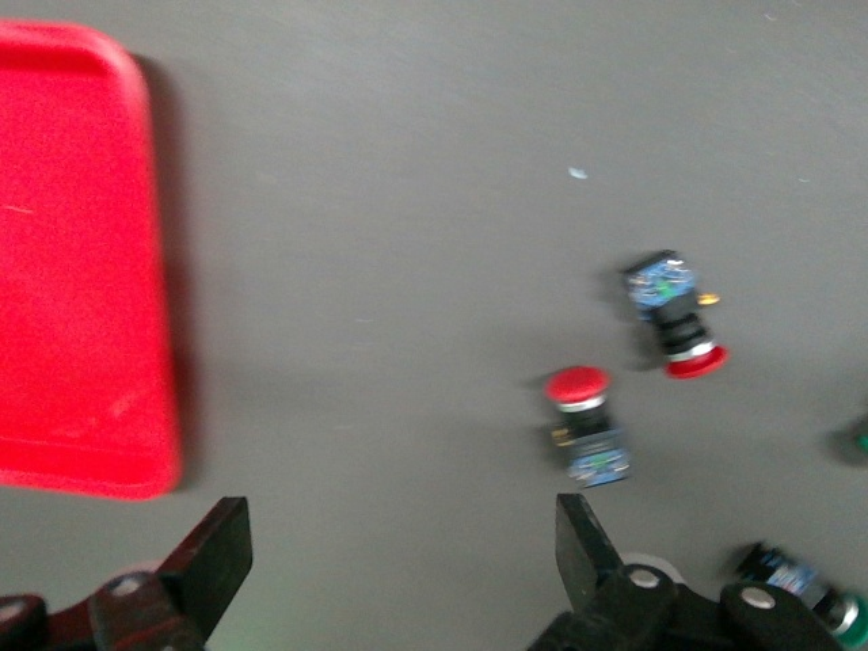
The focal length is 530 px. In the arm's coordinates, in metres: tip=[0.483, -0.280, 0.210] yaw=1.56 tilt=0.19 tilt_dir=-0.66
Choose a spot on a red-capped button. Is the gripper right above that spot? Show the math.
Red-capped button: pixel (574, 385)
Spot straight below the gripper: (459, 345)
Error right in the picture ~ 0.078 m
Error up in the picture ~ -0.022 m
Picture right, in the arm's axes = (cos(yaw), sin(yaw)) = (cos(1.56), sin(1.56)) = (0.011, 1.000)
Picture up, in the arm's axes = (-sin(yaw), cos(yaw)) = (-1.000, 0.011)
Move = error right * picture right + error up * picture up = 0.078 * (0.011, 1.000) + (-0.022) * (-1.000, 0.011) = (0.023, 0.078) m
Goal = tip + move = (0.483, -0.280) + (0.023, 0.078) = (0.506, -0.202) m
Length of the move = sqrt(0.023**2 + 0.078**2) = 0.081 m
Lined up (within 0.02 m)? 0.081 >= 0.02, so no
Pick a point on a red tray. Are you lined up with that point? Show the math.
Red tray: pixel (88, 427)
Spot straight below the gripper: (459, 345)
Error right in the picture ~ -0.306 m
Error up in the picture ~ -0.074 m
Picture right, in the arm's axes = (cos(yaw), sin(yaw)) = (cos(1.56), sin(1.56)) = (0.011, 1.000)
Picture up, in the arm's axes = (-sin(yaw), cos(yaw)) = (-1.000, 0.011)
Move = error right * picture right + error up * picture up = -0.306 * (0.011, 1.000) + (-0.074) * (-1.000, 0.011) = (0.071, -0.307) m
Goal = tip + move = (0.483, -0.280) + (0.071, -0.307) = (0.554, -0.587) m
Length of the move = sqrt(0.071**2 + (-0.307)**2) = 0.315 m
Lined up (within 0.02 m)? 0.315 >= 0.02, so no
